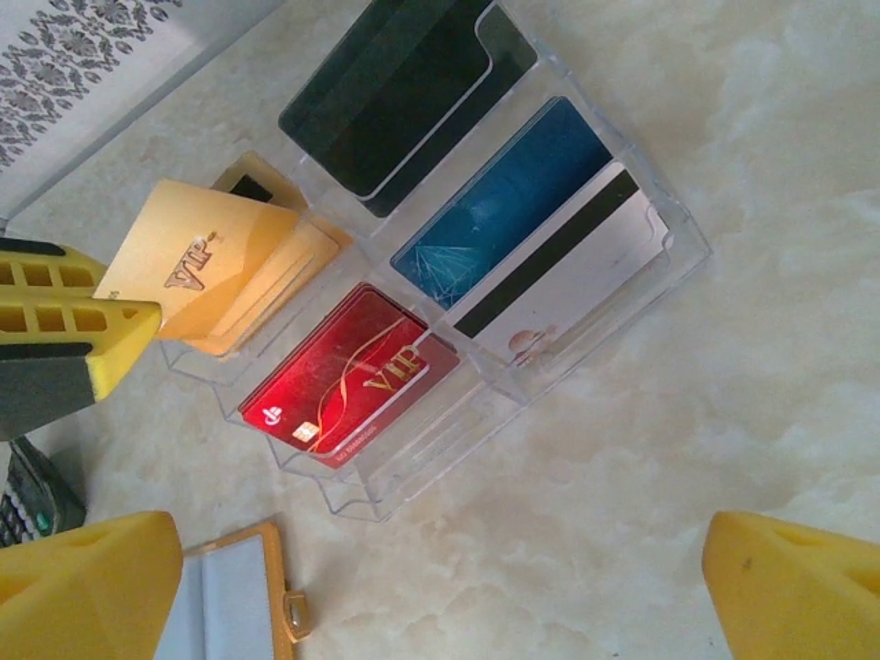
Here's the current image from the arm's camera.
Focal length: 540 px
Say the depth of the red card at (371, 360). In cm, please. From where the picture was taken, the red card at (371, 360) is about 22.9 centimeters away.
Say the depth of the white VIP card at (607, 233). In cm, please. From where the picture was taken, the white VIP card at (607, 233) is about 20.4 centimeters away.
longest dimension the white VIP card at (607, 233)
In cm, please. In the real world, the longest dimension of the white VIP card at (607, 233) is about 8.4 centimeters.
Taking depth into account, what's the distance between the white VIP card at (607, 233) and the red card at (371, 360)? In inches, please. The Euclidean distance from the white VIP card at (607, 233) to the red card at (371, 360) measures 4.2 inches.
